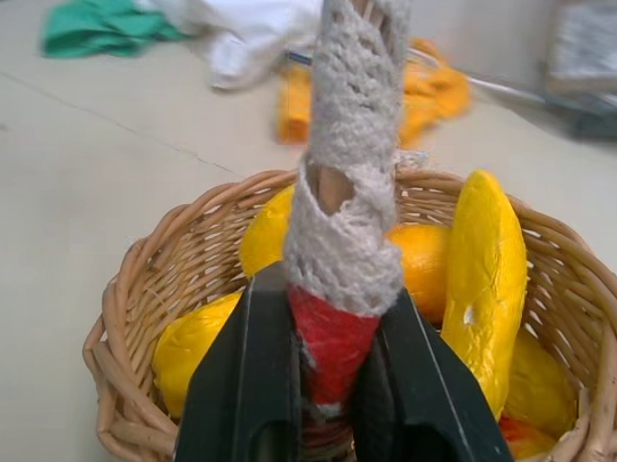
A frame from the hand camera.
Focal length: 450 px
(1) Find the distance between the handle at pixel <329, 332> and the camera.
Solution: Somewhere near 6.4 cm.
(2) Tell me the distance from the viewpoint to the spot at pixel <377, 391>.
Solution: Close to 6.1 cm.
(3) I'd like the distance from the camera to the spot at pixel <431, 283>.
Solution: It's roughly 20.8 cm from the lens.
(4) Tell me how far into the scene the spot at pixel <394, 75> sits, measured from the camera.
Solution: I'd estimate 6.2 cm.
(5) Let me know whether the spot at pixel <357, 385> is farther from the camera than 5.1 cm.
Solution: Yes.
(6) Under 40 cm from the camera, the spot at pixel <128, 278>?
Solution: Yes.
